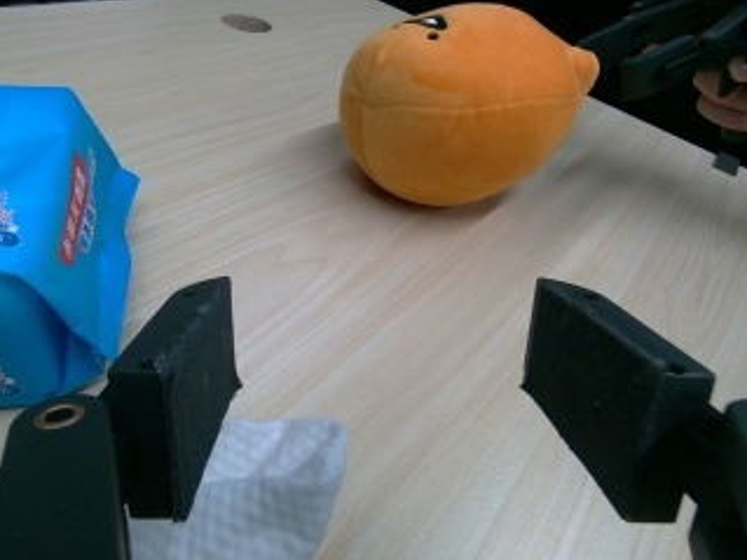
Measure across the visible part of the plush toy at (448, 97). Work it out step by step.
True size: about 12.1 cm
Opposite edges: (362, 45), (547, 156)
Size in pixels = sqrt((547 - 362)^2 + (156 - 45)^2) = 216 px
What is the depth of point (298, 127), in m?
0.36
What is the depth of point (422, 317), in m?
0.24
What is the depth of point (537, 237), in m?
0.32
